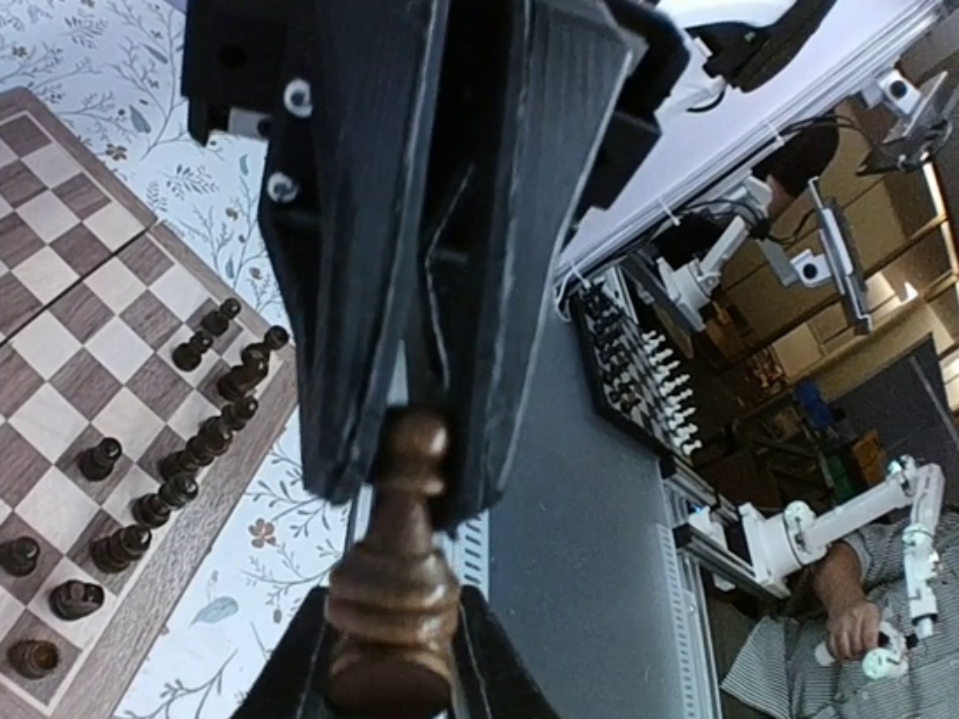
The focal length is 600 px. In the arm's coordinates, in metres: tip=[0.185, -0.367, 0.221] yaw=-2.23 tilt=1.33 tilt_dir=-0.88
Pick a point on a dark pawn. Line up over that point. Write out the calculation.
Dark pawn: at (20, 551)
Spot straight below the gripper: (97, 679)
Error right in the image ≈ -0.048 m
Error up in the image ≈ 0.036 m
Image right, in the arm's axes = (cos(yaw), sin(yaw)) = (cos(-2.23), sin(-2.23)) = (-0.612, -0.790)
Image up, in the arm's axes = (-sin(yaw), cos(yaw)) = (0.790, -0.612)
Move = error right × image right + error up × image up = -0.048 × (-0.612, -0.790) + 0.036 × (0.790, -0.612) = (0.058, 0.016) m
New position = tip + move = (0.185, -0.367) + (0.058, 0.016) = (0.243, -0.351) m
Length of the move = √(0.058² + 0.016²) = 0.060 m
Lined up before the move (within 0.02 m)? 0.060 ≥ 0.02, so no
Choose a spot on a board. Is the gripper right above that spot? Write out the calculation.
Board: at (20, 305)
Spot straight below the gripper: (97, 679)
Error right in the image ≈ -0.092 m
Error up in the image ≈ 0.158 m
Image right, in the arm's axes = (cos(yaw), sin(yaw)) = (cos(-2.23), sin(-2.23)) = (-0.612, -0.790)
Image up, in the arm's axes = (-sin(yaw), cos(yaw)) = (0.790, -0.612)
Move = error right × image right + error up × image up = -0.092 × (-0.612, -0.790) + 0.158 × (0.790, -0.612) = (0.181, -0.024) m
New position = tip + move = (0.185, -0.367) + (0.181, -0.024) = (0.366, -0.391) m
Length of the move = √(0.181² + (-0.024)²) = 0.183 m
Lined up (within 0.02 m)? 0.183 ≥ 0.02, so no
